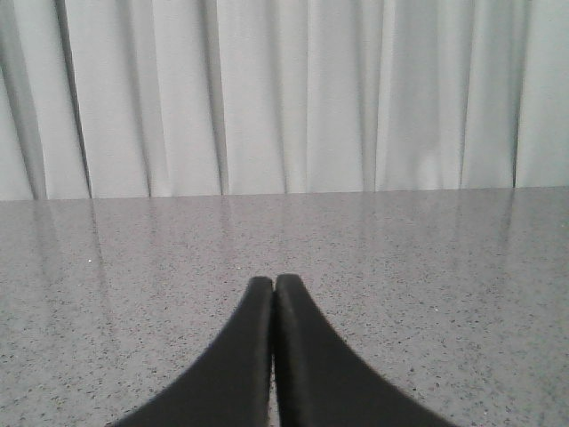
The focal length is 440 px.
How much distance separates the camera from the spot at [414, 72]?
72.5 cm
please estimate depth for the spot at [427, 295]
41.6 cm
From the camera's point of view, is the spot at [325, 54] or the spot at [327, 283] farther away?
The spot at [325, 54]
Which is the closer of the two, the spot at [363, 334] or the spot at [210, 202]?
The spot at [363, 334]
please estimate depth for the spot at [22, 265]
53.6 cm
